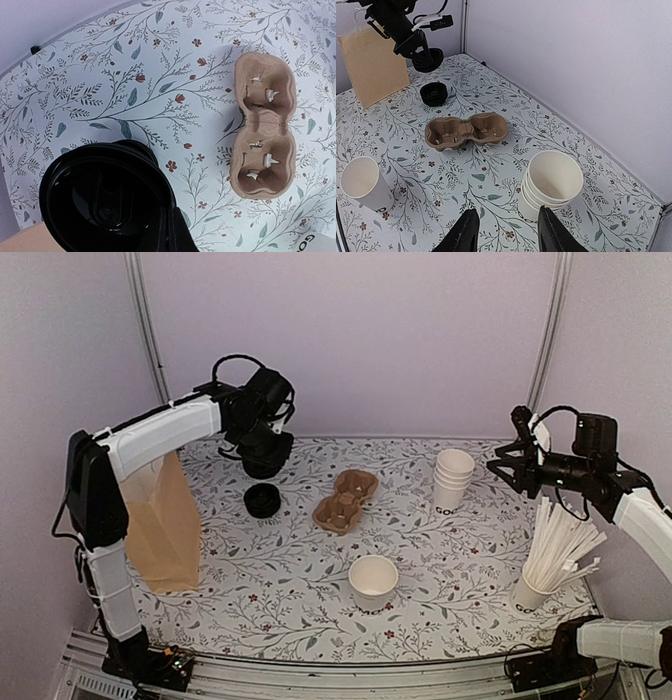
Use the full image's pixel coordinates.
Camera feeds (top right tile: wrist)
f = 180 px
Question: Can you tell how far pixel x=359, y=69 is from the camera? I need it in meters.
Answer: about 0.421 m

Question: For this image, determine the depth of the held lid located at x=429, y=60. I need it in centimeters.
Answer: about 39.9 cm

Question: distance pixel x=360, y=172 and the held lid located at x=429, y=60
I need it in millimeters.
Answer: about 304 mm

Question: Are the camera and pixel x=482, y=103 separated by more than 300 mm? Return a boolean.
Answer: true

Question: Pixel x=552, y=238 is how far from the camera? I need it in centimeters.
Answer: about 6.8 cm

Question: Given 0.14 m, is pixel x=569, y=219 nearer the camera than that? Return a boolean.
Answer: false

